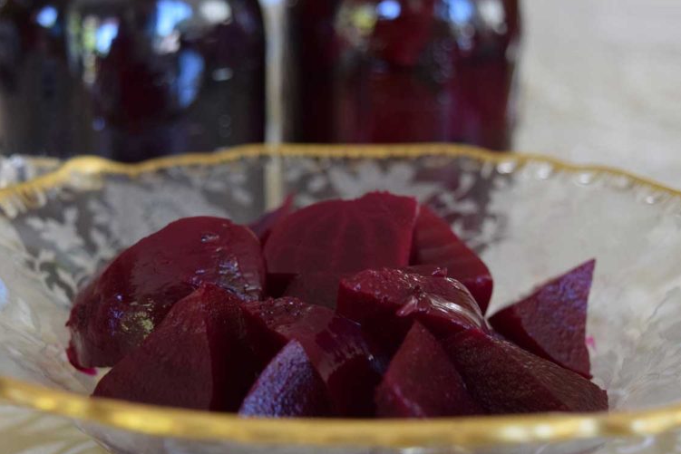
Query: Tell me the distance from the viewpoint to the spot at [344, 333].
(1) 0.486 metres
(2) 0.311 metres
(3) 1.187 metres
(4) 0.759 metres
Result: 2
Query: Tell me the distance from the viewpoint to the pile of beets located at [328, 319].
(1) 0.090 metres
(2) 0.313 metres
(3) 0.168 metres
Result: 2
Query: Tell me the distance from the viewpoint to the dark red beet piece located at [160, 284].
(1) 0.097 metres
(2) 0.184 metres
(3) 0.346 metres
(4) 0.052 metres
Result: 3
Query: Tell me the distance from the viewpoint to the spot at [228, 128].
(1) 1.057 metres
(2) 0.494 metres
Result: 2
